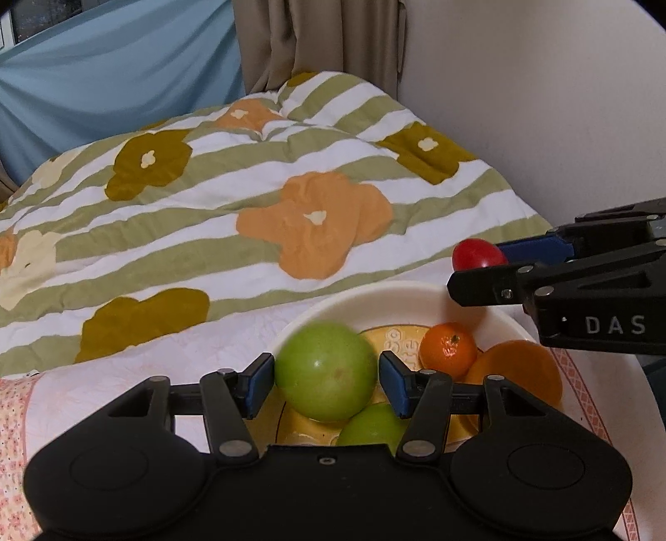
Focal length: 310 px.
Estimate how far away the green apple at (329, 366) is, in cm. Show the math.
Real span ~ 4.5 cm
Opposite edges: (300, 413), (353, 331)
Span in the image = sqrt((353 - 300)**2 + (413 - 331)**2) = 98 px
Depth = focal length * real span / span in the image = 310 * 4.5 / 98 = 14.2 cm
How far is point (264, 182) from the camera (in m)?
0.586
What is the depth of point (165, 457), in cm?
5.1
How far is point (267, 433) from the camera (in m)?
0.159
